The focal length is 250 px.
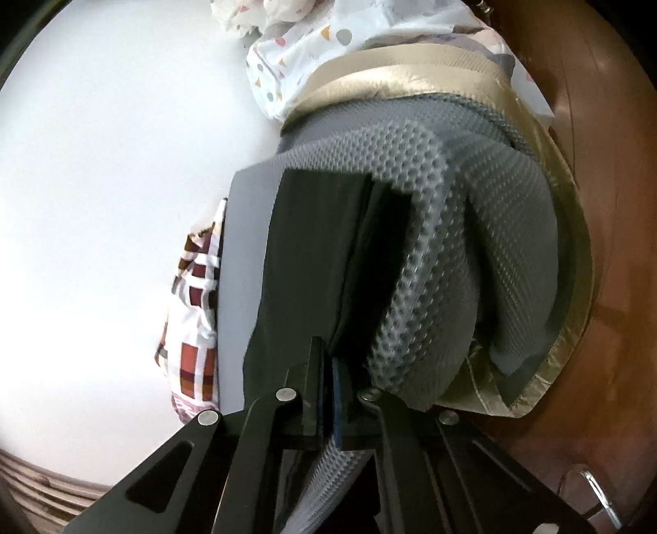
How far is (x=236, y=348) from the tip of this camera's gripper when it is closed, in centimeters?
31.4

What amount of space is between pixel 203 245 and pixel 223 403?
0.41 m

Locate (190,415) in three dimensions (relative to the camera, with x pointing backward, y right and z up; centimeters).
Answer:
(-62.6, -42.5, -43.2)

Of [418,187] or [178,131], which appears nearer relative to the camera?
[418,187]

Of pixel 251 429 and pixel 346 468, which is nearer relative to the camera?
pixel 251 429

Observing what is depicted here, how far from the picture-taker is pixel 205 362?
586mm

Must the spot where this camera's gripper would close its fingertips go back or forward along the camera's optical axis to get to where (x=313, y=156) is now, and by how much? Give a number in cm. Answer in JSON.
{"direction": "forward", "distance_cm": 4.3}

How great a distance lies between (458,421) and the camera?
62 millimetres

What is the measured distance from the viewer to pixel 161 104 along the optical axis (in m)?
0.47

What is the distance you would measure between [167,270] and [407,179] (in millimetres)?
748

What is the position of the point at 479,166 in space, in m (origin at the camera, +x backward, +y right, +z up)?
(-0.082, 0.063, 0.045)

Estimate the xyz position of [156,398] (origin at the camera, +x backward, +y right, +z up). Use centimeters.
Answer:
(-72.7, -64.9, -46.2)

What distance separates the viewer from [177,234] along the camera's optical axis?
632 mm

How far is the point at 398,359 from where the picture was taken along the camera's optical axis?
96mm

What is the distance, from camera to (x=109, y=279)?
1.837 ft

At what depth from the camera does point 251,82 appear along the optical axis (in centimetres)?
53.2

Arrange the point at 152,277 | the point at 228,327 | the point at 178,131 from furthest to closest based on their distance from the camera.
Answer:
the point at 152,277
the point at 178,131
the point at 228,327

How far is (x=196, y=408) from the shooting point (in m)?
0.60

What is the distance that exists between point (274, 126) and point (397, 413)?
787mm

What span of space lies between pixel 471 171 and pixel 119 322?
35.87 inches

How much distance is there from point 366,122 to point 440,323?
222mm

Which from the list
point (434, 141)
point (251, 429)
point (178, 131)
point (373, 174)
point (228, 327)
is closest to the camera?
point (251, 429)

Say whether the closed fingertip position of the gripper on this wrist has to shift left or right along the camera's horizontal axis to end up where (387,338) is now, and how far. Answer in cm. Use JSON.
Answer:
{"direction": "right", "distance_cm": 2.4}

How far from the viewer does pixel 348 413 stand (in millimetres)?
72

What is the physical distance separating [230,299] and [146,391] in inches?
26.45

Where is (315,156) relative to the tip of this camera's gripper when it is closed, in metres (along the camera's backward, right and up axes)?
(-0.040, -0.009, 0.125)

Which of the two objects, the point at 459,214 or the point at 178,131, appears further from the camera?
the point at 178,131
